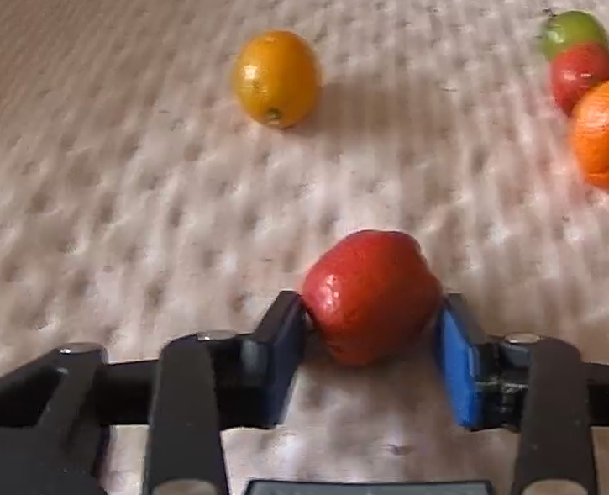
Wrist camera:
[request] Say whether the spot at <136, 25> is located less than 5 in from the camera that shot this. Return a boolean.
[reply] False
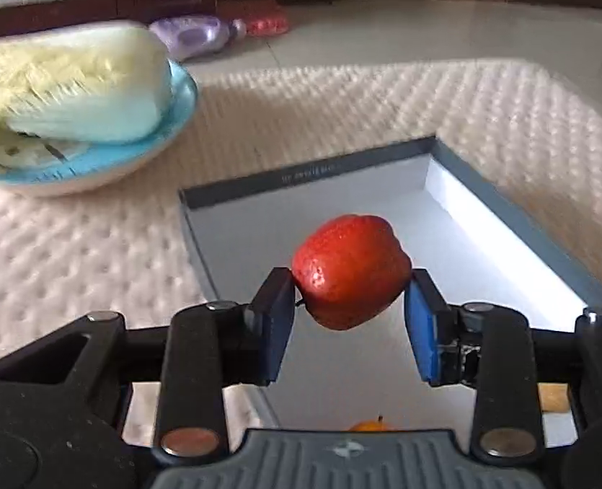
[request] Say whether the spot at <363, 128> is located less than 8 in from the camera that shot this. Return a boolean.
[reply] False
